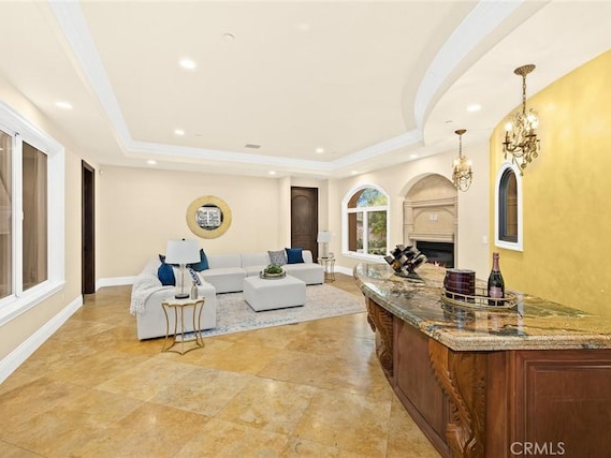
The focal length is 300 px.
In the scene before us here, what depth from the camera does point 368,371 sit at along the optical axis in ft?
9.46

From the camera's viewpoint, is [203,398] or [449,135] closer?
[203,398]

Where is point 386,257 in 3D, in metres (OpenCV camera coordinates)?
(0.89, 0.32, 3.33)

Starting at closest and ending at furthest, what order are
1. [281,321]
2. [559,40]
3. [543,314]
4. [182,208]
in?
[543,314] < [559,40] < [281,321] < [182,208]

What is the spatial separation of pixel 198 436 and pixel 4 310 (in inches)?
90.8

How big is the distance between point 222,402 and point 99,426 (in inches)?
32.4

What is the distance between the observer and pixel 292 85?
11.2 feet

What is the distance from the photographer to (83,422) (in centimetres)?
219

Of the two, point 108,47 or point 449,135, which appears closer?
point 108,47

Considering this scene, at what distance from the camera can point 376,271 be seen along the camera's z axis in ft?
10.3

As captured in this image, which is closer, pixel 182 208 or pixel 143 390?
pixel 143 390

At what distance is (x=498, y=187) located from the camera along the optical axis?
4218mm

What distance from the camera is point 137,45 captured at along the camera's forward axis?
2679mm

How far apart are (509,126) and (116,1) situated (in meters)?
3.42

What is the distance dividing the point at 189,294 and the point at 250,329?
3.08 ft

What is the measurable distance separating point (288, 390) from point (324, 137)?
420 centimetres

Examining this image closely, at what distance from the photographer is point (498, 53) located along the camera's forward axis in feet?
7.40

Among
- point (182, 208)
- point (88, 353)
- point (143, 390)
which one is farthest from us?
point (182, 208)

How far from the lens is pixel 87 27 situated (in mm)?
2452

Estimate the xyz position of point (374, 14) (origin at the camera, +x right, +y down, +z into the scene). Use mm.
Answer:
(513, -1594, 2243)

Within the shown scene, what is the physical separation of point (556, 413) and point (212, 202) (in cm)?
736

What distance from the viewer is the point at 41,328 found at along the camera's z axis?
3596 millimetres

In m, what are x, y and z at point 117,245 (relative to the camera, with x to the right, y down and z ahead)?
(-4.17, 0.36, 6.87)
